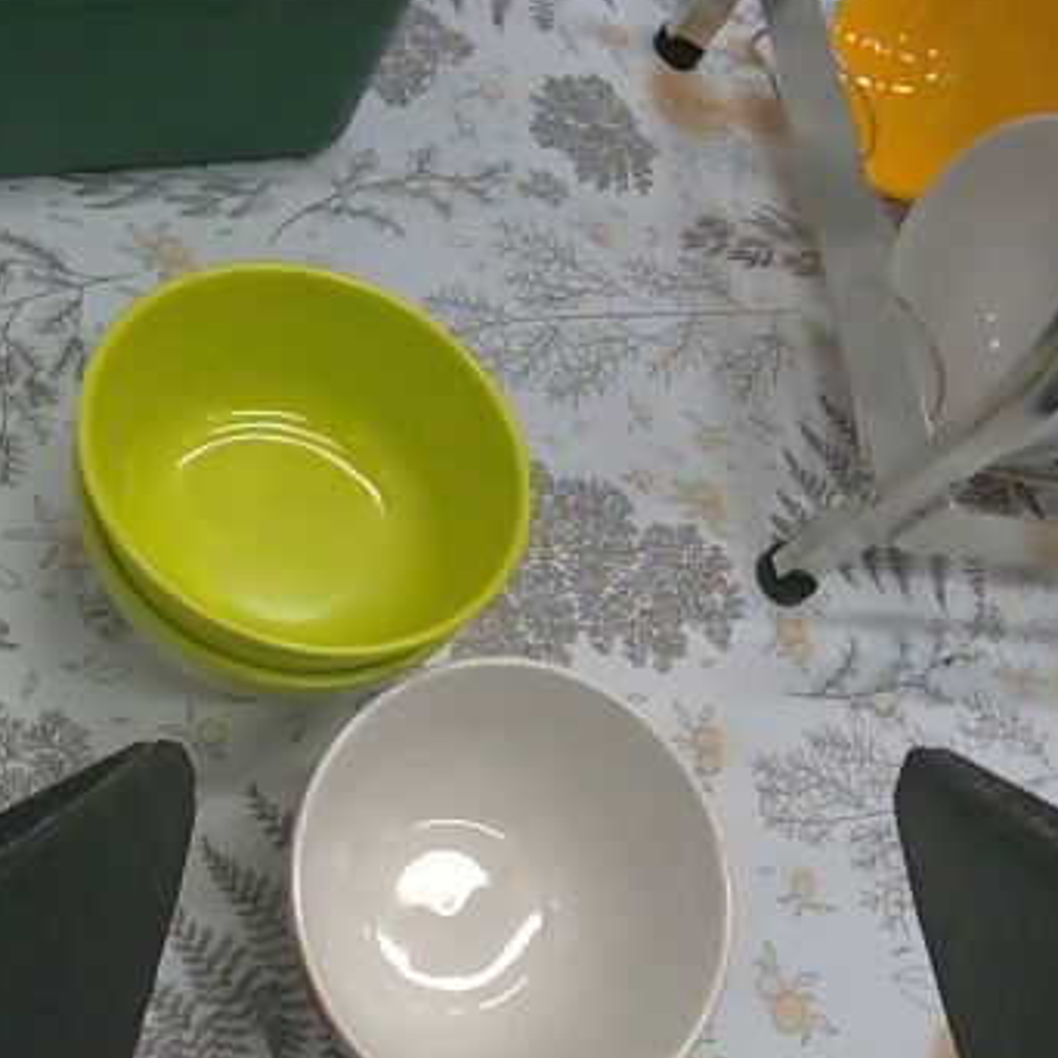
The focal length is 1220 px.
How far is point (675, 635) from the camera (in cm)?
42.1
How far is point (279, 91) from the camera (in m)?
0.387
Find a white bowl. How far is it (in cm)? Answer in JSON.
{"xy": [505, 867], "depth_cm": 36.3}
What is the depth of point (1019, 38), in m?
0.463
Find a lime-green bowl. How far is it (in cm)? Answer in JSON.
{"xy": [307, 471], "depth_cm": 34.1}
